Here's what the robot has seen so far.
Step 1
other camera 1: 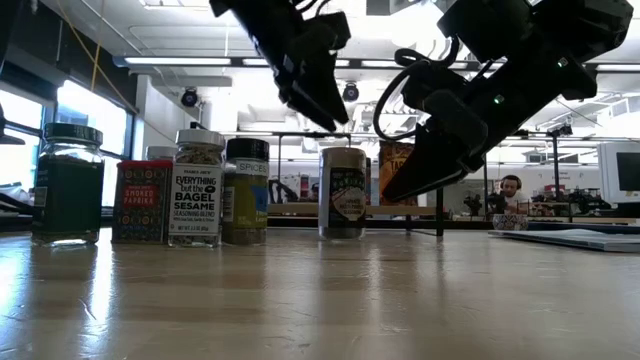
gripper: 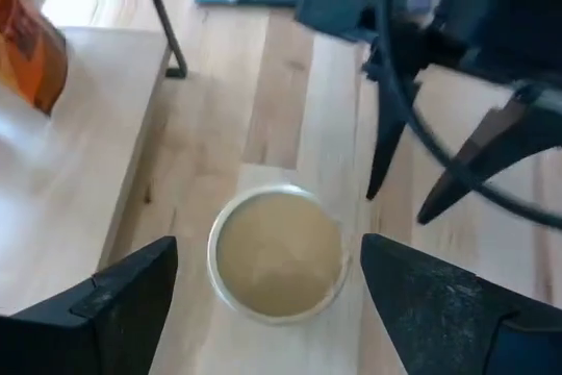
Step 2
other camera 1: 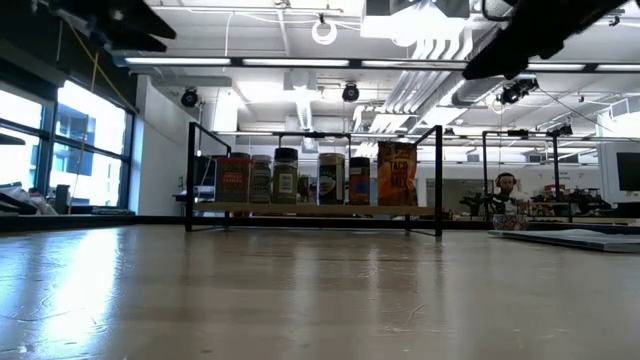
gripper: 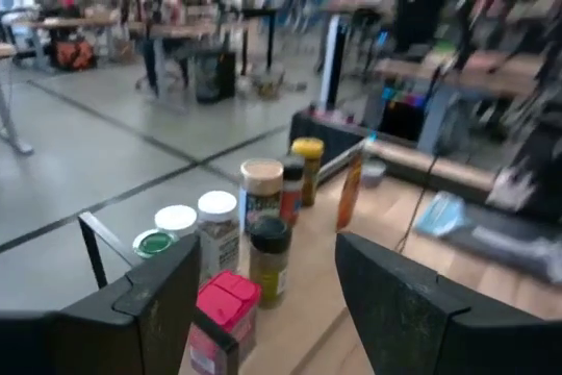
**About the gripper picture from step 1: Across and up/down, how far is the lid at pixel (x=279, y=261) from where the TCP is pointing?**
Right 0.9 cm, down 2.2 cm.

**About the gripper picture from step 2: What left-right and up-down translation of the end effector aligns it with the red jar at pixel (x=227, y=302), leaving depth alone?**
Left 1.7 cm, down 14.3 cm.

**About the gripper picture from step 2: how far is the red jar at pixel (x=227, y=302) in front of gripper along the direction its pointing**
15.4 cm.

